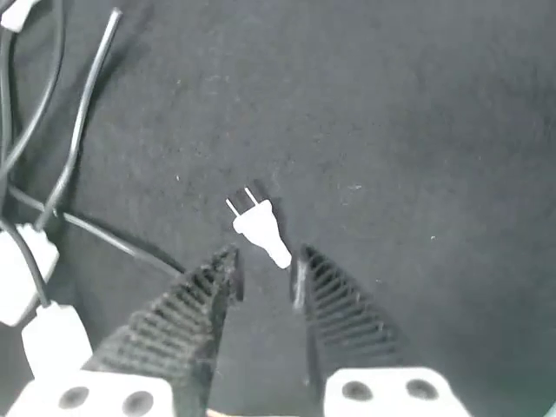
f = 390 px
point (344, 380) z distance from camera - 75 millimetres
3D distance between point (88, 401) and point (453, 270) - 219 millimetres
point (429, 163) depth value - 221 millimetres
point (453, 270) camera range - 238 millimetres
